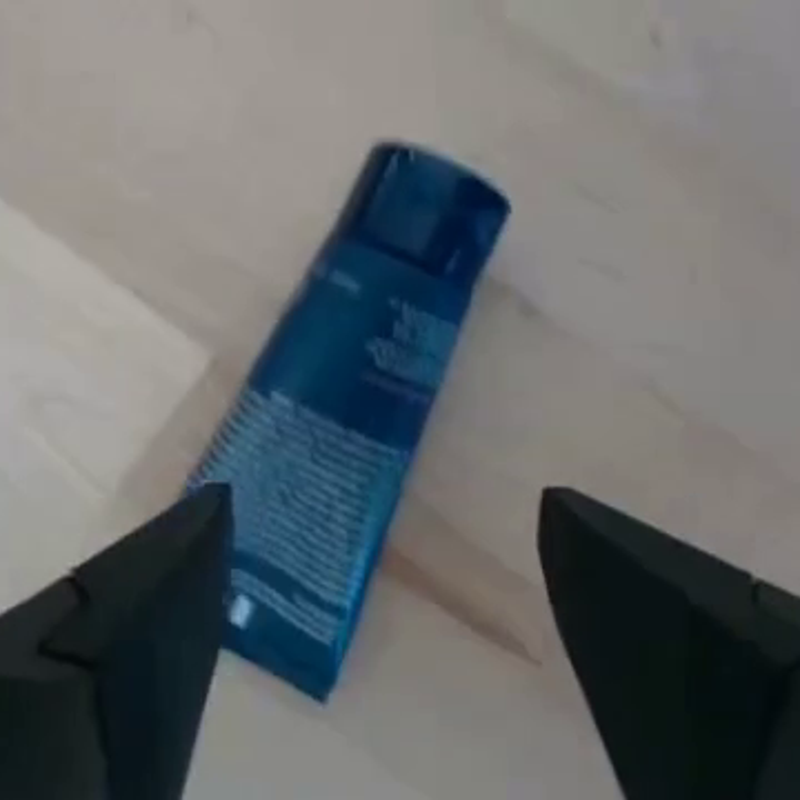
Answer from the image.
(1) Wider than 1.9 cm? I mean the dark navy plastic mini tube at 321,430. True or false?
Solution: True.
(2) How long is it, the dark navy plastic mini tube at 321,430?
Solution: At its longest, the dark navy plastic mini tube at 321,430 measures roughly 9.8 cm.
